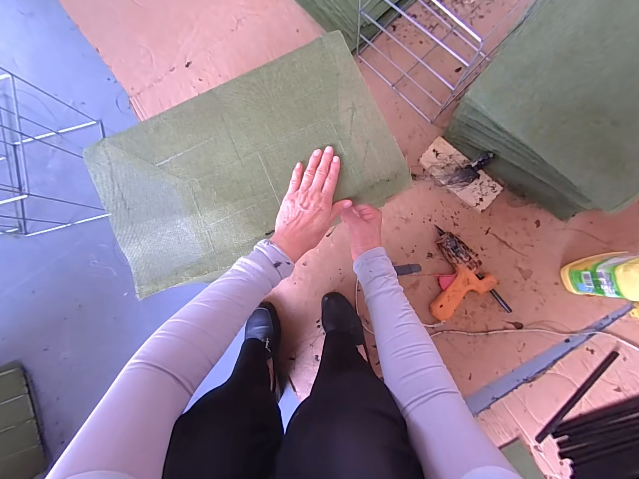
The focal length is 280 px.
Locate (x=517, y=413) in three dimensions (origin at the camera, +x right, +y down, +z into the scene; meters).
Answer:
(0.452, 0.397, 0.640)

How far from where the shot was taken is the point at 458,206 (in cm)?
68.1

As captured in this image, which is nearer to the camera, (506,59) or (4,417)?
(506,59)

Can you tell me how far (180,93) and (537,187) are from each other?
930mm

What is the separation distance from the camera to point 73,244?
765mm

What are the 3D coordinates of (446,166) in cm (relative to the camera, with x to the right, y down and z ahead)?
(30.7, -17.6, 67.6)

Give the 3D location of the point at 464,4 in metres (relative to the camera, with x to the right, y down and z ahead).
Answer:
(0.369, -0.600, 0.715)

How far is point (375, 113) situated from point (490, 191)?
0.403 metres

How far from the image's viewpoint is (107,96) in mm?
792

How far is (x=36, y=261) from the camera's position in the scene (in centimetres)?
77.6

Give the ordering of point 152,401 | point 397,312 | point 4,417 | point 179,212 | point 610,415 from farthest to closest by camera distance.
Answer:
point 4,417 > point 610,415 > point 179,212 > point 397,312 > point 152,401

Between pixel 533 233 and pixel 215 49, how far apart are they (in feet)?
3.080

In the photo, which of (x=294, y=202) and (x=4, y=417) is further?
(x=4, y=417)

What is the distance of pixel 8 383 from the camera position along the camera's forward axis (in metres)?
0.727

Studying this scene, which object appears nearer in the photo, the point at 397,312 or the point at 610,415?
the point at 397,312

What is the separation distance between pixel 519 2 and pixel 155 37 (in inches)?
38.00

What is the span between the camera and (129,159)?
0.463 meters

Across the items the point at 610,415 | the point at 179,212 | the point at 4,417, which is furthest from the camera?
the point at 4,417

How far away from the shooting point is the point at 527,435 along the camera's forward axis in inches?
24.87

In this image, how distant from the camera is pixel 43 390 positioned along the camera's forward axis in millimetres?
741

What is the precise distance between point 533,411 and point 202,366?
0.738 metres

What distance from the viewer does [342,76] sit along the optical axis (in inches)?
17.70

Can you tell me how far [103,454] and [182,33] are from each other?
3.110ft
